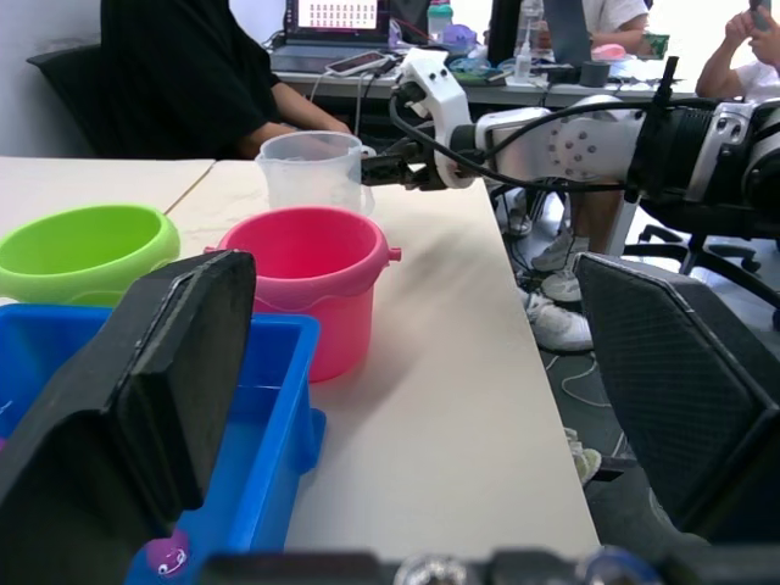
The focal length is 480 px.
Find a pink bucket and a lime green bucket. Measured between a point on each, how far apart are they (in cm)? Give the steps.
Pink bucket: pixel (321, 256), depth ≈ 36.1 cm
Lime green bucket: pixel (79, 256), depth ≈ 35.4 cm
Gap across the image ≈ 17.9 cm
Depth gap = 36.1 - 35.4 = 0.7 cm
Total distance = √(gap across the image² + depth gap²) = √(17.9² + 0.7²) = 17.9 cm
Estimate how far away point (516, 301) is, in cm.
39.5
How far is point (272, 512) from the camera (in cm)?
20.6
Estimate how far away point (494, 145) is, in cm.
37.9
